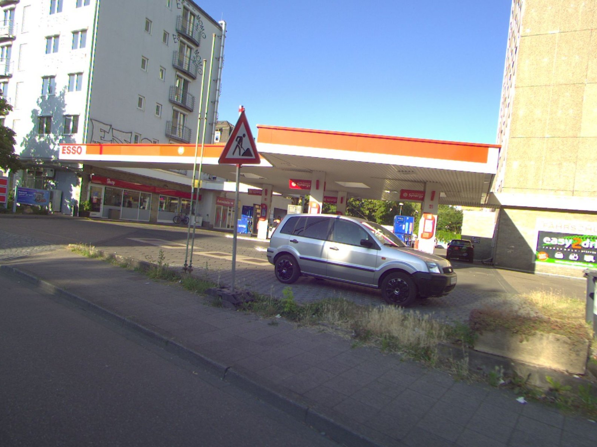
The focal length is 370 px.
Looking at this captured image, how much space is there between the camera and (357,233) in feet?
27.7

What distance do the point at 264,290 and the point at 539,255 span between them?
19.1m

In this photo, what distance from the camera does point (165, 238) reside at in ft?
58.8

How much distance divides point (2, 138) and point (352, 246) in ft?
87.0

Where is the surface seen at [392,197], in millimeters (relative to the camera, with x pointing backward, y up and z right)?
(-23493, 1554, 5985)

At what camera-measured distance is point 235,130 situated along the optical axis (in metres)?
5.29

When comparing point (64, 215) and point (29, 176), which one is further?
point (29, 176)

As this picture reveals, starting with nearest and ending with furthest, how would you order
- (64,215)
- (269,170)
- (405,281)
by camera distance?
(405,281)
(269,170)
(64,215)

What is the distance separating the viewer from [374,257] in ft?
22.2

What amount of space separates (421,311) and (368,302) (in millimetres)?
931

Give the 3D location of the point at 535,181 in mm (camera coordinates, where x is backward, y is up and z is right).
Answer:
(-20356, 2229, 13076)

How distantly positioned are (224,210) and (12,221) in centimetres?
1942

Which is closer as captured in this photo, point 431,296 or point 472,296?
point 431,296

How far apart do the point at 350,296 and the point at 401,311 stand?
1.22m

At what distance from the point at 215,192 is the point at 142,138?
8316 mm

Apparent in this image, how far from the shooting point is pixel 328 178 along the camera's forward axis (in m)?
17.9

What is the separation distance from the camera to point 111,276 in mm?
7495

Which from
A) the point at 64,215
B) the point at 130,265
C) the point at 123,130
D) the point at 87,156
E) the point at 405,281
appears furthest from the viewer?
the point at 123,130

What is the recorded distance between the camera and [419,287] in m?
6.37

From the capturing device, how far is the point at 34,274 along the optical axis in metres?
7.03

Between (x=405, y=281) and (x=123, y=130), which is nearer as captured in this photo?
(x=405, y=281)

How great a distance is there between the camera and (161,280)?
7401 millimetres

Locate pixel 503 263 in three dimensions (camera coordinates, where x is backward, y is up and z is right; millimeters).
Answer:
(-20812, -2177, 11617)
